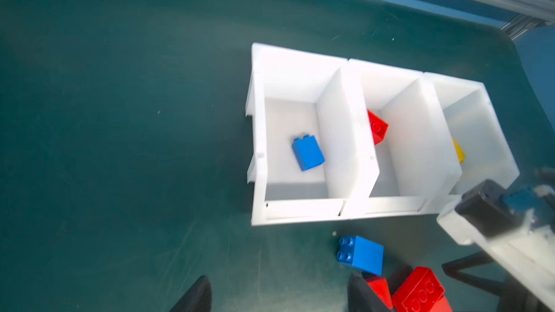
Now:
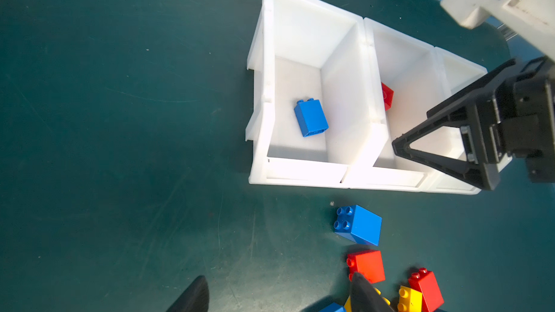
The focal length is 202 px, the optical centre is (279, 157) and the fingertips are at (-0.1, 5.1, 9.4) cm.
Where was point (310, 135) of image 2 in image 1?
[309, 169]
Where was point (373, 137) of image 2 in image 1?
[365, 172]
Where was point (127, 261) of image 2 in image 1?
[149, 304]
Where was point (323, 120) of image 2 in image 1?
[319, 155]
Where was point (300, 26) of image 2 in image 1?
[290, 74]
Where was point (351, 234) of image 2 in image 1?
[353, 265]
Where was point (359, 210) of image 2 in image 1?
[359, 241]
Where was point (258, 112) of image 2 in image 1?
[254, 163]
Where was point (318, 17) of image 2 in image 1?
[305, 65]
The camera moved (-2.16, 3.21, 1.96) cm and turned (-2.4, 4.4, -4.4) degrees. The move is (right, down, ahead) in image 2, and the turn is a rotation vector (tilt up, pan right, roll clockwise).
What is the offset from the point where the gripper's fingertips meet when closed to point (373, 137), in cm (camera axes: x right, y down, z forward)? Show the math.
Same point in image 1: (365, 172)
Lens distortion: small, but non-square pixels can throw off triangulation
Depth by eye ≈ 20.0 cm
Right of the camera = (x - centre x) · depth / focal length = (373 - 279) · 20.0 / 202 = 9.3 cm
Down from the camera = (y - centre y) · depth / focal length = (137 - 157) · 20.0 / 202 = -2.0 cm
Offset = (right, down, depth) - fingertips = (9.3, -2.0, 20.0) - (-0.1, 5.1, 9.4) = (9.4, -7.1, 10.6) cm
Between the fingers? no
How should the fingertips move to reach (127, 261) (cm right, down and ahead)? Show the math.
Same point in image 1: (149, 304)
Lens distortion: small, but non-square pixels can throw off triangulation
Depth by eye ≈ 17.2 cm
Right of the camera ≈ -12.9 cm
Down from the camera ≈ 8.2 cm
Offset = (right, down, depth) - fingertips = (-12.9, 8.2, 17.2) - (-0.1, 5.1, 9.4) = (-12.8, 3.1, 7.8) cm
Between the fingers? no
